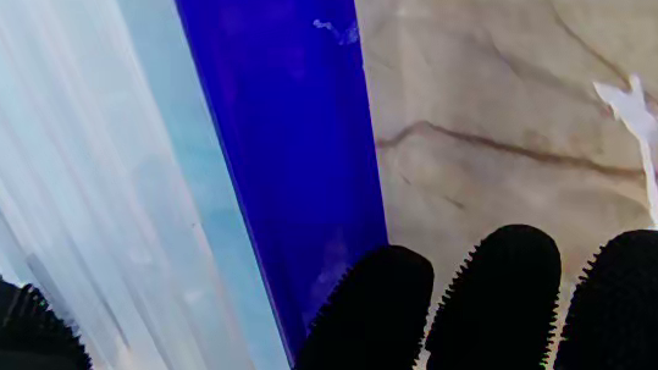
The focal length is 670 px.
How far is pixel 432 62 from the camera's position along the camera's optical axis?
0.132m

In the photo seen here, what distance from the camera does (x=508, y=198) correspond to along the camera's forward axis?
138mm

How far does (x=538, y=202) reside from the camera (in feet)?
0.439

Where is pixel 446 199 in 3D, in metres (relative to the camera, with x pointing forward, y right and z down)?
(0.149, 0.026, 0.004)

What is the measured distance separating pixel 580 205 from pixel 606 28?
35 millimetres

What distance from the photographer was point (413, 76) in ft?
0.454

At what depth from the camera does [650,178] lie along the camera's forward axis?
4.62 inches

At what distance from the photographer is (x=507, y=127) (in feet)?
0.425

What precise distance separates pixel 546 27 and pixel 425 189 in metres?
0.048

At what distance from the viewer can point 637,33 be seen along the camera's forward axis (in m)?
0.107

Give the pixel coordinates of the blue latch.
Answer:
(274, 55)

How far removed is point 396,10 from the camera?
0.133 metres

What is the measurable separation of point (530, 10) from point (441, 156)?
0.123 ft

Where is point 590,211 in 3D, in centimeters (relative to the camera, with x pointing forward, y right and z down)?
(12.8, 5.0, 0.5)
